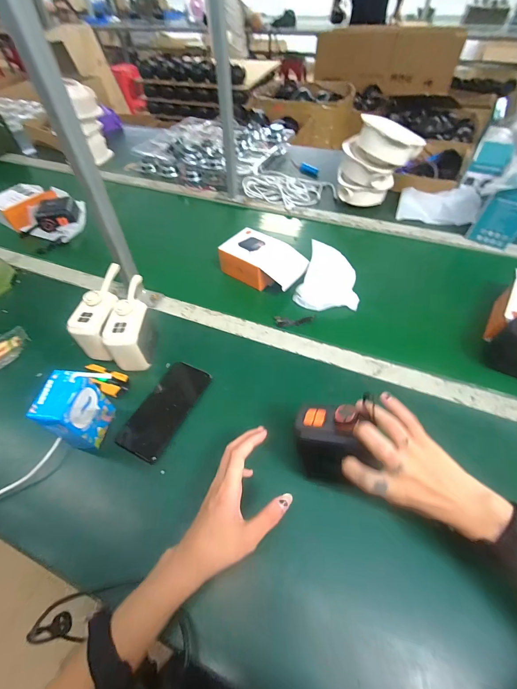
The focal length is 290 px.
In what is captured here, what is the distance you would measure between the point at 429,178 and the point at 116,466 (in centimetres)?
98.9

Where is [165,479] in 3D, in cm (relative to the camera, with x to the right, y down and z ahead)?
(-12.7, 18.3, 40.0)

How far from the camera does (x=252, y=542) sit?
0.948 feet

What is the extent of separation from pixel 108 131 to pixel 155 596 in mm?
1616

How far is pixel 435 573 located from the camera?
36.1cm

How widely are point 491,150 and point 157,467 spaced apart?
3.375 feet

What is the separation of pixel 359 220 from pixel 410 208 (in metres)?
0.123

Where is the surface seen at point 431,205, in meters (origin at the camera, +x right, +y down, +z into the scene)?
(0.423, -0.343, 0.721)

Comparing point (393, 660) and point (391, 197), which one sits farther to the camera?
point (391, 197)

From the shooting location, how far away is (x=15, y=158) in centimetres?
111.9

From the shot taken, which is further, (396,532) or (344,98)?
(344,98)

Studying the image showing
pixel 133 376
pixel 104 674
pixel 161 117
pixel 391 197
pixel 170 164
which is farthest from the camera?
pixel 161 117

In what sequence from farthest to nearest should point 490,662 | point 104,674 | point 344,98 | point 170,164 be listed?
1. point 344,98
2. point 170,164
3. point 490,662
4. point 104,674

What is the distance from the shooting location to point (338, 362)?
507mm

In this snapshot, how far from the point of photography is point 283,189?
85.8 centimetres

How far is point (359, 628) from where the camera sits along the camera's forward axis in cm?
36.5

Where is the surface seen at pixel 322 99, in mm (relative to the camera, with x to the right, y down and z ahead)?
(380, -1455, 1724)

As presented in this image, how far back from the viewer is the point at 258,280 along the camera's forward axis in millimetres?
605

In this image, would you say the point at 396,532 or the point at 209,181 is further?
the point at 209,181

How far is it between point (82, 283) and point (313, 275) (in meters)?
0.513

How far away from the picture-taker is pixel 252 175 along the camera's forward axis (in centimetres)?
90.0

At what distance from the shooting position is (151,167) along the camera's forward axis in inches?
39.01

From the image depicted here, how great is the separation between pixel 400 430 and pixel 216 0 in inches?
32.32
